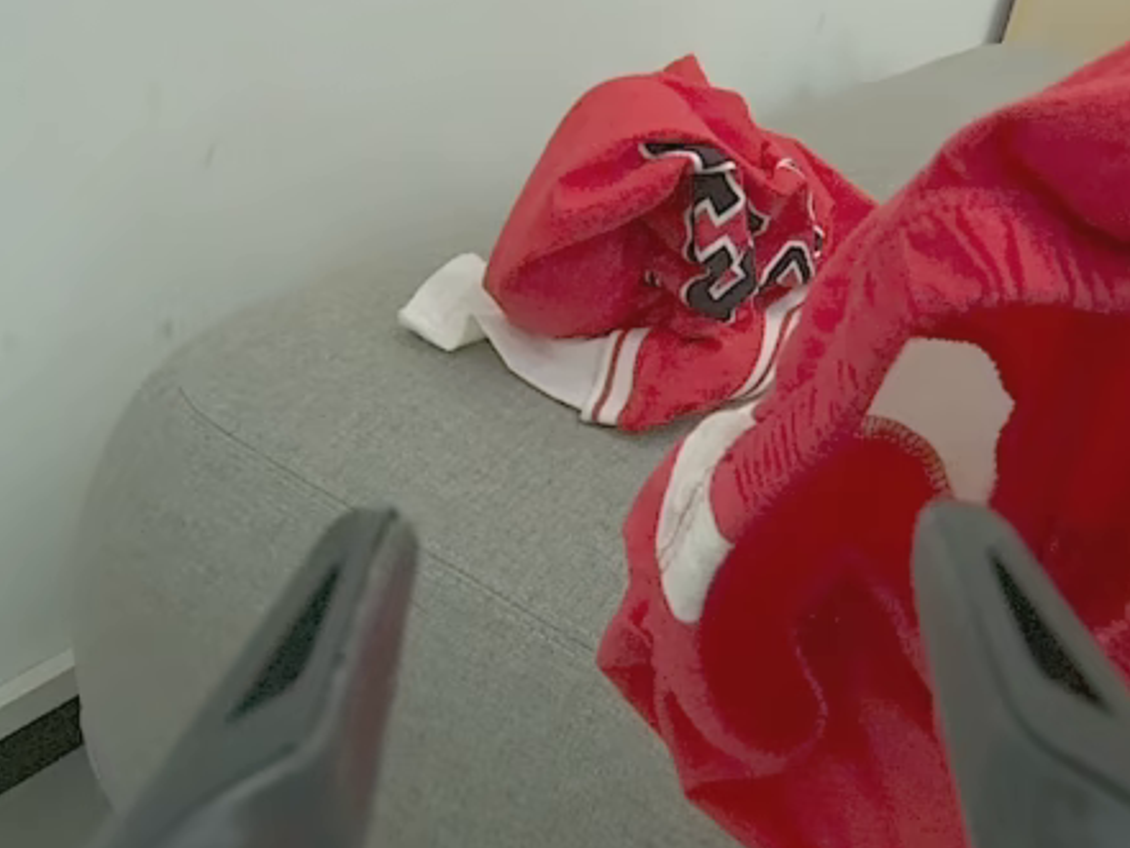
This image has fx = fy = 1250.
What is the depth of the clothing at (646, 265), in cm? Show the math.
Real size ≈ 14.1 cm
Edge pixels: (546, 393), (757, 126)
Size in pixels = √((757 − 546)² + (393 − 126)²) = 340 px
Distance = focal length × real size ÷ size in pixels = 1250 × 14.1 ÷ 340 = 51.8 cm
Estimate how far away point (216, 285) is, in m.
0.720
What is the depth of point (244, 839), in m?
0.077
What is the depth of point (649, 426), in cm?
49.7
